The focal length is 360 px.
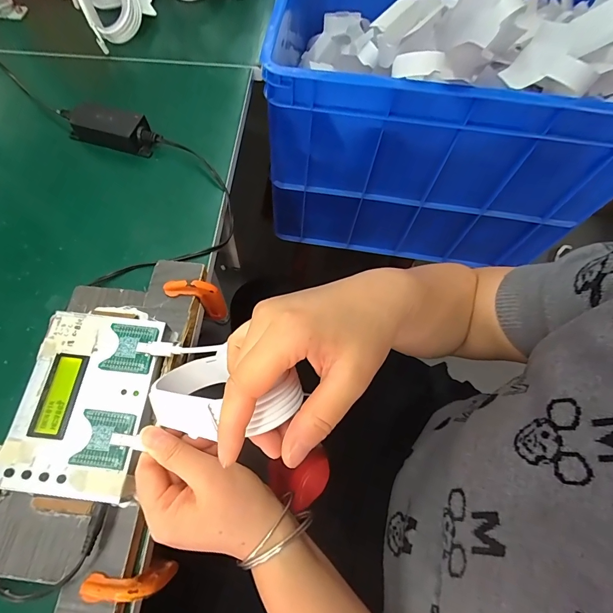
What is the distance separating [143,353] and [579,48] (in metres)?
0.636

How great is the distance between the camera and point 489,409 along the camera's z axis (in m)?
0.290

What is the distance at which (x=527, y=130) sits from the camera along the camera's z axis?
508 millimetres

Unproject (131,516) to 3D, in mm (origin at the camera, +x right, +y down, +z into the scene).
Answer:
(-137, 163, 263)

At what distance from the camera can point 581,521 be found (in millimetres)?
196

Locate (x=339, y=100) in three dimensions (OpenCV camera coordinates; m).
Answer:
(0.044, -0.288, 0.509)

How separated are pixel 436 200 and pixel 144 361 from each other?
57.3 cm

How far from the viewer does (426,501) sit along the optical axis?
310 mm

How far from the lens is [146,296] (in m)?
0.338

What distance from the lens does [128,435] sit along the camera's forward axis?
0.843 feet

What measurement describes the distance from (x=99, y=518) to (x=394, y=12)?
69.5 cm

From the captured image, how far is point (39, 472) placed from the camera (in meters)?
0.245

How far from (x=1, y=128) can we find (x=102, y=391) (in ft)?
1.528

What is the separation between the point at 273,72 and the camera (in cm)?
47.7

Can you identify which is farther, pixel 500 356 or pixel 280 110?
pixel 280 110

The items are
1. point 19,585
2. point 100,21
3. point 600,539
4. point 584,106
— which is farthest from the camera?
point 100,21

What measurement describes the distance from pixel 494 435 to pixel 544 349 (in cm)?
7.1

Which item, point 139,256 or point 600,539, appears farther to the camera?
point 139,256

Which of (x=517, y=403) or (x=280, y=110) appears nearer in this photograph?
(x=517, y=403)

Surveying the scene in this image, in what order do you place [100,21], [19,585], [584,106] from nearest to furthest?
[19,585]
[584,106]
[100,21]

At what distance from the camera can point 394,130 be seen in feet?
1.784

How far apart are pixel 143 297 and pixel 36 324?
112 mm

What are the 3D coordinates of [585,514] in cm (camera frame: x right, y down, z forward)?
(14.6, 11.0, 19.8)
